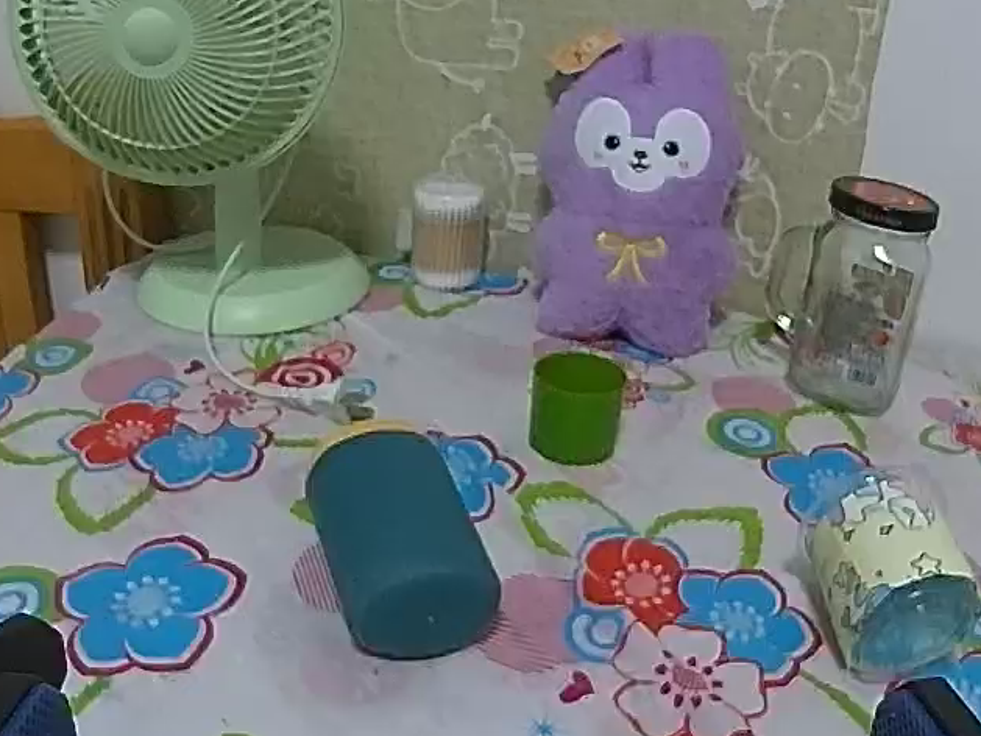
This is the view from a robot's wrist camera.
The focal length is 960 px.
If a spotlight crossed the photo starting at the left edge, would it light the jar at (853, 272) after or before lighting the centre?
After
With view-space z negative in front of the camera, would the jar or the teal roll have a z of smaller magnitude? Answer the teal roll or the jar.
The teal roll
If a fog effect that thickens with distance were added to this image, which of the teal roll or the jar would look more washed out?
The jar
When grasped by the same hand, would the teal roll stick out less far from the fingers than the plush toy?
Yes
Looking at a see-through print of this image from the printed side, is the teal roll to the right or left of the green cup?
Left
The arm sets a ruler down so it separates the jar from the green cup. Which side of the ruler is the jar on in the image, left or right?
Right
